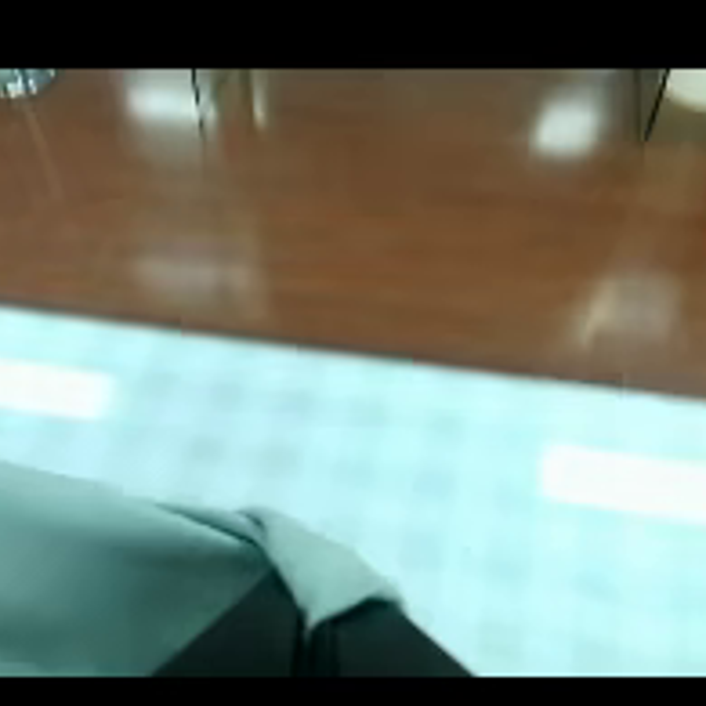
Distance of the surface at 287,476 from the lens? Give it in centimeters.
80.6
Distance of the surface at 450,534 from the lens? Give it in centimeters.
76.7
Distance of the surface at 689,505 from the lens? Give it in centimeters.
79.1
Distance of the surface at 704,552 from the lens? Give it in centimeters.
75.8
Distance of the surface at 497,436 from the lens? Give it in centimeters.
84.2
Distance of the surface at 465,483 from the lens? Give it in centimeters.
80.3
